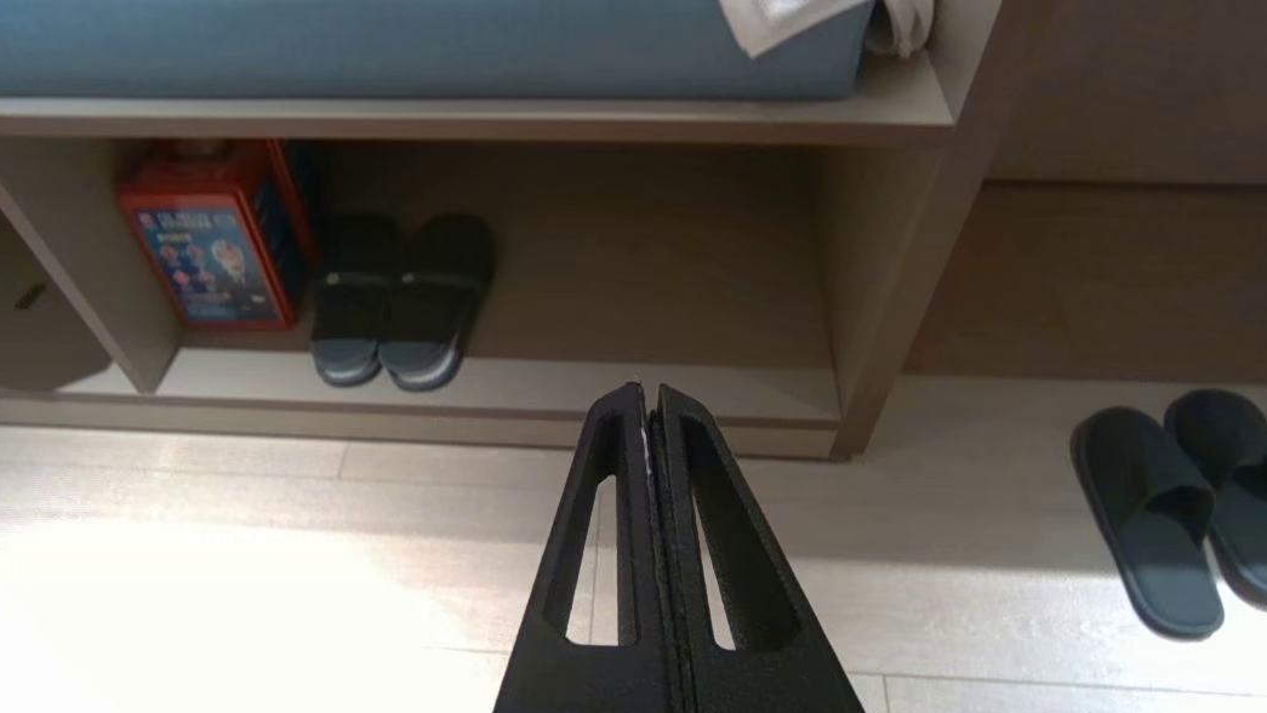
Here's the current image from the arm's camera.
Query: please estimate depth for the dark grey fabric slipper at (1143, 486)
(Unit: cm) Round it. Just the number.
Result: 83
